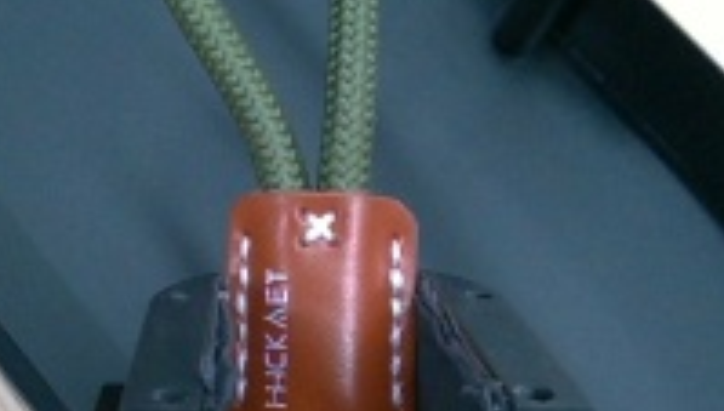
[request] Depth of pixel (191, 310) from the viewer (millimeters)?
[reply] 90 millimeters
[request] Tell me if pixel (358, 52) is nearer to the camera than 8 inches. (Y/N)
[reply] Y
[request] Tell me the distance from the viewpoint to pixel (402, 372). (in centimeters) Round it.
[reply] 9 centimeters
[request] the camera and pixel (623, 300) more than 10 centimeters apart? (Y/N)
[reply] Y
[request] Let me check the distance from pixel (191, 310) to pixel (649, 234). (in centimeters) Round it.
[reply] 14 centimeters
